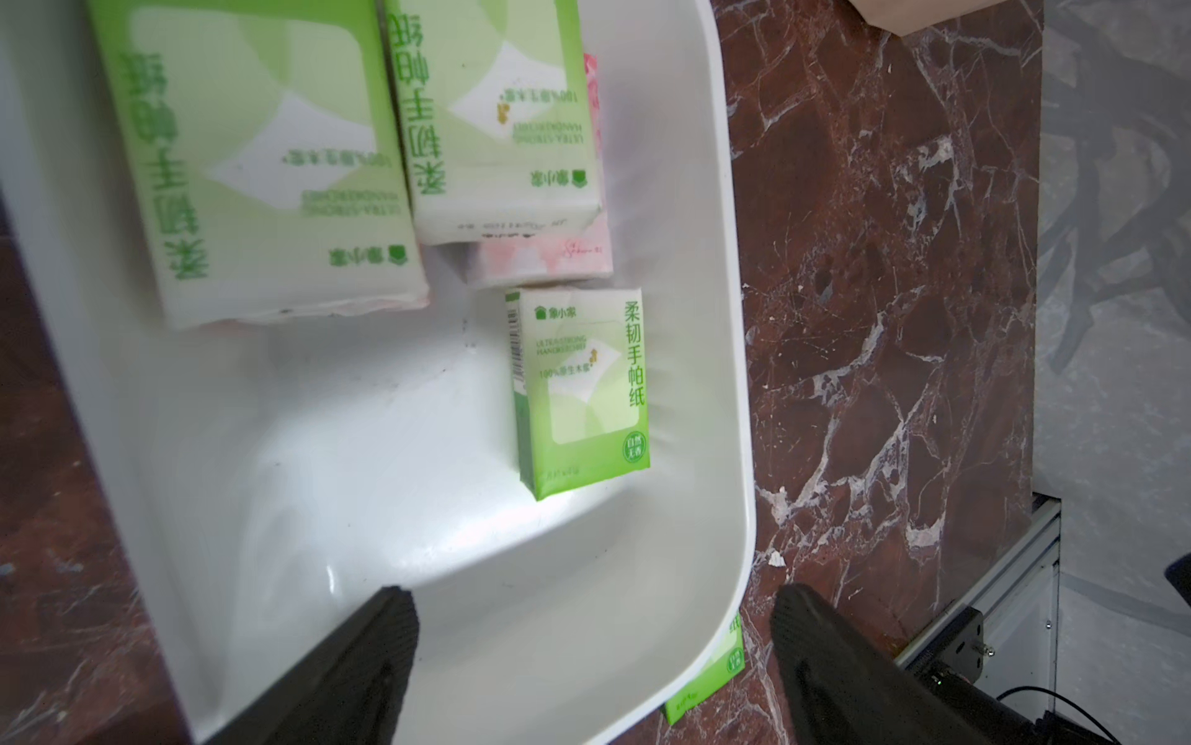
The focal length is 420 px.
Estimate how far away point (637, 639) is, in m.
0.164
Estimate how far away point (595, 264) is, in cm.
15.8
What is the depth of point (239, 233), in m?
0.087
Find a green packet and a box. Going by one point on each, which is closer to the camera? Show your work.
Green packet: at (577, 332), depth ≈ 15.6 cm
Box: at (254, 110), depth ≈ 8.6 cm
Compare the depths: 8.6 < 15.6
Answer: box
